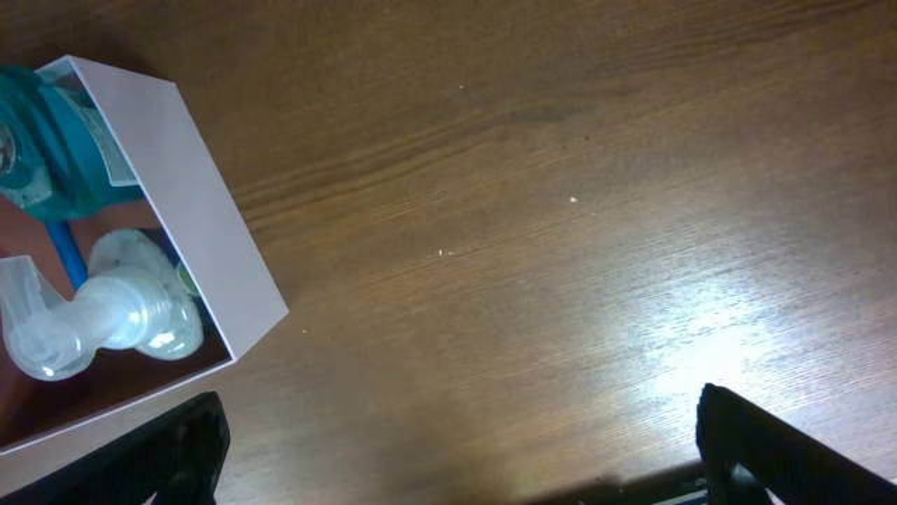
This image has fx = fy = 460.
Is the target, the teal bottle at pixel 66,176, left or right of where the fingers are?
Left.
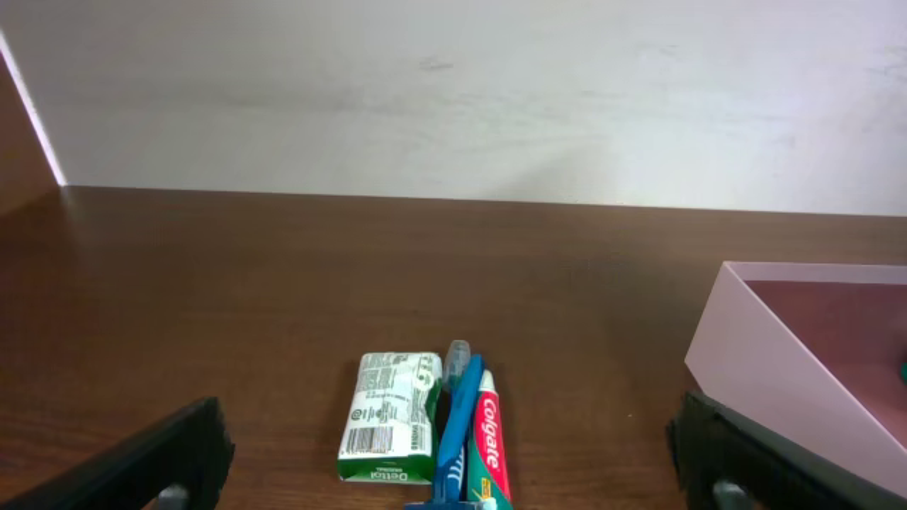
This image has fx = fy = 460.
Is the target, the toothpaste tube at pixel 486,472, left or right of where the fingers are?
Right.
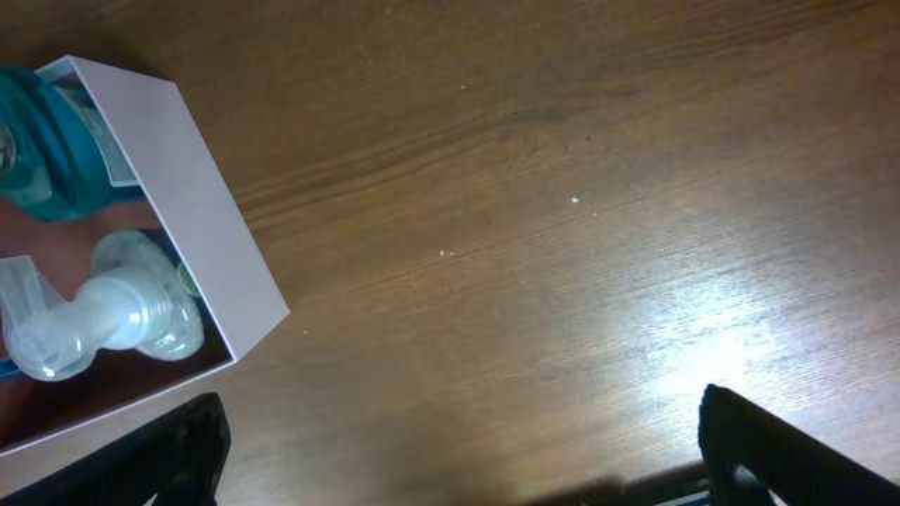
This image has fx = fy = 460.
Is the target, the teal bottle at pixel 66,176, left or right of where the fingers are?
Left.
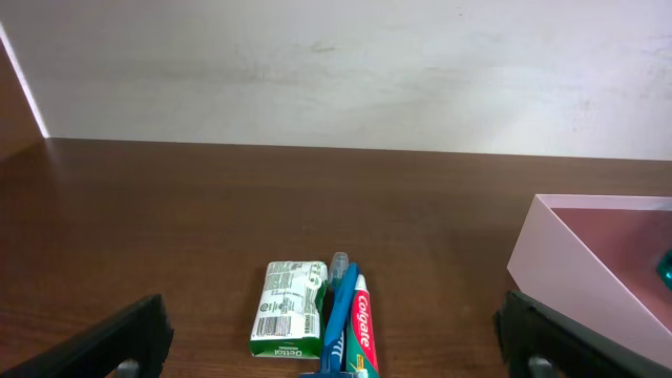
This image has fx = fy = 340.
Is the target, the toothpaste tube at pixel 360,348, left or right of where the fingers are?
Right.
